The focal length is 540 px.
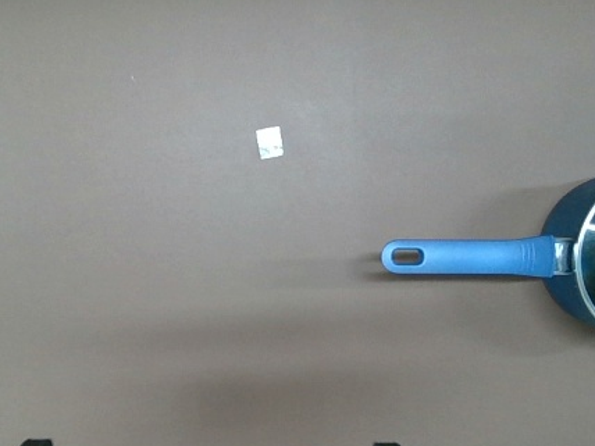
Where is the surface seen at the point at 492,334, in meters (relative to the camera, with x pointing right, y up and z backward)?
(0.203, -0.117, -0.577)

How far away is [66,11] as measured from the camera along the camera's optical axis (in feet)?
1.828

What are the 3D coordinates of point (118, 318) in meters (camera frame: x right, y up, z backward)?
(-0.193, -0.104, -0.564)

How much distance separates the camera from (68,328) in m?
0.563

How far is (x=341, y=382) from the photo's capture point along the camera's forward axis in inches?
22.54

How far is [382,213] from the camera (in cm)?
57.2

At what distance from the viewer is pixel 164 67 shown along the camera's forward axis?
0.562 metres

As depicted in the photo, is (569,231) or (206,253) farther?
(206,253)

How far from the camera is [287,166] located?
1.863 ft

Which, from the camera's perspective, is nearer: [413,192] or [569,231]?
[569,231]

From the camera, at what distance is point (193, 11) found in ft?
1.843

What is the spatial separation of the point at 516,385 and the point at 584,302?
13.2cm

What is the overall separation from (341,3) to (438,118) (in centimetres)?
15.5

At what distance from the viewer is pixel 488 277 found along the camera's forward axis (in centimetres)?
57.6

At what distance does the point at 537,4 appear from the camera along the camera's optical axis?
0.573m

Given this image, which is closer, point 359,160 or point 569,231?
point 569,231

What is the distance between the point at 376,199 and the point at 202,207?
18.2 centimetres

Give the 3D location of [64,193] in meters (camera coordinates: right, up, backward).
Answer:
(-0.250, 0.032, -0.560)

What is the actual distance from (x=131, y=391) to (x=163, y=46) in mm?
370

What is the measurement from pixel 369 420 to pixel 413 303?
13.4 cm

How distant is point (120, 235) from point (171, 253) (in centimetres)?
5.9
